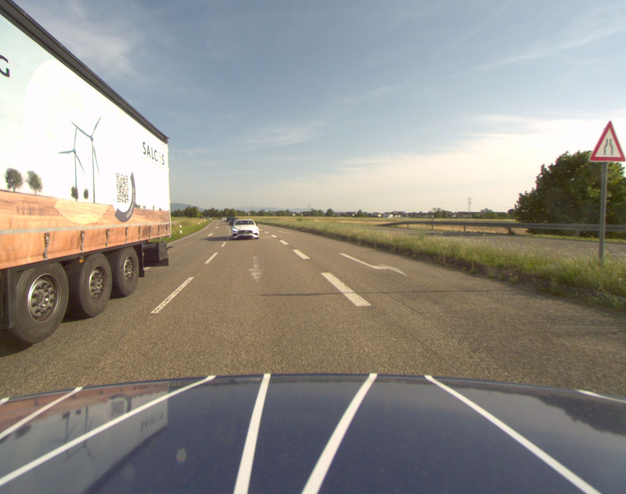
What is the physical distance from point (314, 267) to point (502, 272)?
472 centimetres

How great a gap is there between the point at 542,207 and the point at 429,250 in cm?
1484

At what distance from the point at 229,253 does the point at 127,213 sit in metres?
8.36

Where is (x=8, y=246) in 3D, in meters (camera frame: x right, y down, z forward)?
(-3.25, 0.02, 2.91)

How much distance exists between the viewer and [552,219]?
72.9 ft

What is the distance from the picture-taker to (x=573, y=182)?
21.5 m

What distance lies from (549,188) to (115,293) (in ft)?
85.7

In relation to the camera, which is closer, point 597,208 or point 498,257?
point 498,257

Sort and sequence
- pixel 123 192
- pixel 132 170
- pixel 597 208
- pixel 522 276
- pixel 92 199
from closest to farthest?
pixel 92 199 → pixel 123 192 → pixel 132 170 → pixel 522 276 → pixel 597 208

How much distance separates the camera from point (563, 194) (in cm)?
2122

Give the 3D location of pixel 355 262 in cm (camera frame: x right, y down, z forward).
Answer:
(132, 51, 1093)

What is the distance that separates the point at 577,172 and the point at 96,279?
25889 millimetres

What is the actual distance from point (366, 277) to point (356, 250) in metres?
6.08

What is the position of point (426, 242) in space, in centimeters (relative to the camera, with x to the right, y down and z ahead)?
(405, -20, 1242)

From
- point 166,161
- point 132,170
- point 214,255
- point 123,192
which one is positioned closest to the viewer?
point 123,192

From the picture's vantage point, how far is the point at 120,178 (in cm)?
539

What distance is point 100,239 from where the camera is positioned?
15.4ft

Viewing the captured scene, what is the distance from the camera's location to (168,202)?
8.66 meters

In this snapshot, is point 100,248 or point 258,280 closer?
point 100,248

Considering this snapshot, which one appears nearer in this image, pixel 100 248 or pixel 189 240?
pixel 100 248

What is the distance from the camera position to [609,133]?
6306 mm

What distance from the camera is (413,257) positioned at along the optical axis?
38.0 feet

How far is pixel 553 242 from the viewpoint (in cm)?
1642
